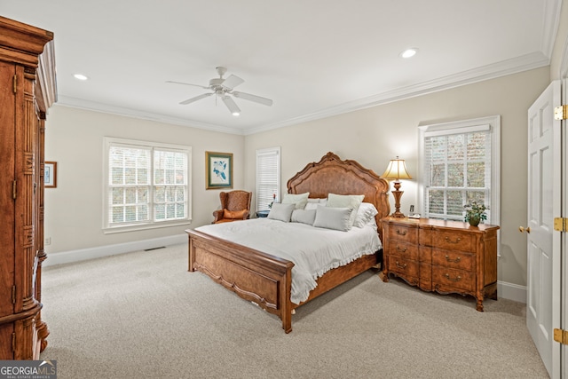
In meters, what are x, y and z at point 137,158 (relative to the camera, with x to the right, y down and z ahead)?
(-2.94, -0.62, 5.11)

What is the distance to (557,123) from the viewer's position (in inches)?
69.1

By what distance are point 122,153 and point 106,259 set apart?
1976 mm

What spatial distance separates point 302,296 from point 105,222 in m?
4.17

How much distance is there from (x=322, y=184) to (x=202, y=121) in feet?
10.2

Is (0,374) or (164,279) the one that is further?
(164,279)

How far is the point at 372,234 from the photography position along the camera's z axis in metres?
3.79

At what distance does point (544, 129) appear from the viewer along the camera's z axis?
203cm

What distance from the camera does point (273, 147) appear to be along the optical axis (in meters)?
6.06

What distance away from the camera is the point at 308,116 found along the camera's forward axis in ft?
17.3

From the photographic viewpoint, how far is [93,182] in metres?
4.60

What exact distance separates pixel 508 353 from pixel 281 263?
1.98m

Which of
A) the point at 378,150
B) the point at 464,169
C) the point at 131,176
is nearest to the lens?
the point at 464,169

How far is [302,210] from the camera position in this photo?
4285mm

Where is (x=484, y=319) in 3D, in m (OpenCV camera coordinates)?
(2.01, 1.31, 2.56)

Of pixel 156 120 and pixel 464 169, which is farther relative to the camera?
pixel 156 120

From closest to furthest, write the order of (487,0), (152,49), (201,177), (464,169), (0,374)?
(0,374) → (487,0) → (152,49) → (464,169) → (201,177)

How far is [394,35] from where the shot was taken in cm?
246

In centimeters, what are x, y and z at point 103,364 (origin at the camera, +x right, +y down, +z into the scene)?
(-139, 134, 196)

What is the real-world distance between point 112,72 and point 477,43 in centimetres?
424

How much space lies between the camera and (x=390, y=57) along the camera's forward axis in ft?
9.53

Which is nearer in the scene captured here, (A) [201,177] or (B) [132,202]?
(B) [132,202]

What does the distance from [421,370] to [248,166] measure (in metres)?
5.68
